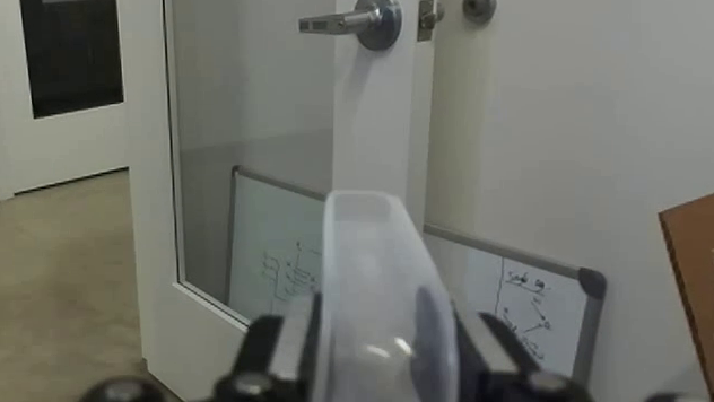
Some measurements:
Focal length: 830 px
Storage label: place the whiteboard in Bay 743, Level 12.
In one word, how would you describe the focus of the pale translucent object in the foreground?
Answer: Blurry
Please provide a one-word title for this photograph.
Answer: Doorway
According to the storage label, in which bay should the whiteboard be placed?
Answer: Bay 743
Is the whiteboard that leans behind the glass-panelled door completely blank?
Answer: No, it has dark writing and drawings on it.
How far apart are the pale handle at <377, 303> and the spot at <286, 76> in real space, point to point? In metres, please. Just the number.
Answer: 1.222
